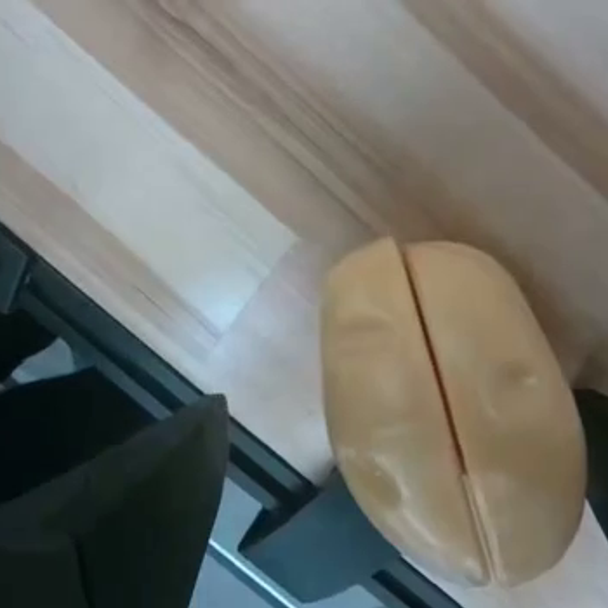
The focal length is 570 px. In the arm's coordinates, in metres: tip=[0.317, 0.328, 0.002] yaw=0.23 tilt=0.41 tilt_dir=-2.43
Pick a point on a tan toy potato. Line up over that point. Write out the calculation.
Tan toy potato: pixel (452, 414)
Spot straight below the gripper: (403, 412)
Error right in the image: about 0.013 m
Error up in the image: about 0.023 m
Image right, in the arm's axes = (cos(yaw), sin(yaw)) = (cos(0.23), sin(0.23)) = (0.974, 0.228)
Image up, in the arm's axes = (-sin(yaw), cos(yaw)) = (-0.228, 0.974)
Move = error right * image right + error up * image up = 0.013 * (0.974, 0.228) + 0.023 * (-0.228, 0.974) = (0.007, 0.025) m
Target = tip + move = (0.317, 0.328) + (0.007, 0.025) = (0.324, 0.353) m
Length of the move = sqrt(0.007^2 + 0.025^2) = 0.026 m
Lined up before moving (within 0.02 m)? 0.026 >= 0.02, so no
